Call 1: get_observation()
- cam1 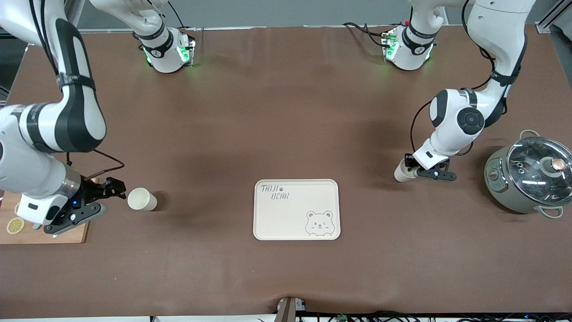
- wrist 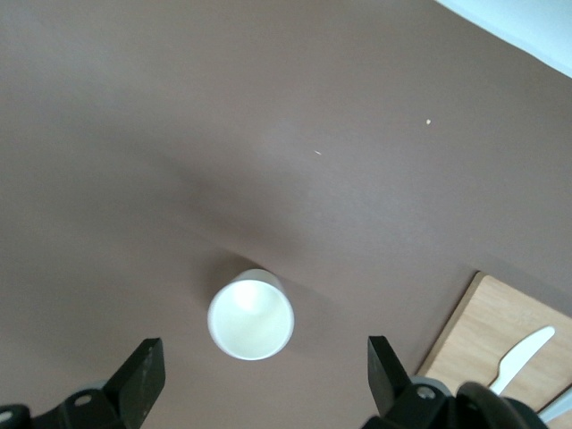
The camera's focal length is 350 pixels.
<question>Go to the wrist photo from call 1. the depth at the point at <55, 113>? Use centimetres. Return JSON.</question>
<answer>{"value_cm": 37.3}</answer>
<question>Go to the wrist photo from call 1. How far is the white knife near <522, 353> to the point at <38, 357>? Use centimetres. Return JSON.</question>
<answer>{"value_cm": 55.4}</answer>
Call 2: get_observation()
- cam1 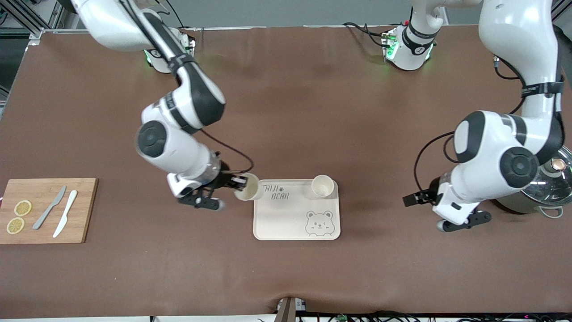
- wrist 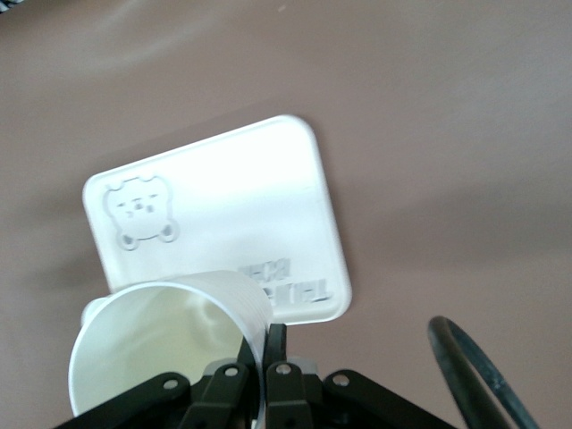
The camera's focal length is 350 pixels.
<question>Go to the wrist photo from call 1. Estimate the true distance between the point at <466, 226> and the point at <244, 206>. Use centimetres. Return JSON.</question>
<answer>{"value_cm": 25.1}</answer>
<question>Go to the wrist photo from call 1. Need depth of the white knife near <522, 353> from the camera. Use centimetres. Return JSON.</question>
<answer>{"value_cm": 38.6}</answer>
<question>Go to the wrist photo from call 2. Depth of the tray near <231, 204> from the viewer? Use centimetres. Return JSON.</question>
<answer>{"value_cm": 39.0}</answer>
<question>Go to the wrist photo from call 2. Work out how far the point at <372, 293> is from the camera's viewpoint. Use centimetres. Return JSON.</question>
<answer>{"value_cm": 36.0}</answer>
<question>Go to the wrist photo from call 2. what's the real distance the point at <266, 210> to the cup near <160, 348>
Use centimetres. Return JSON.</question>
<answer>{"value_cm": 21.6}</answer>
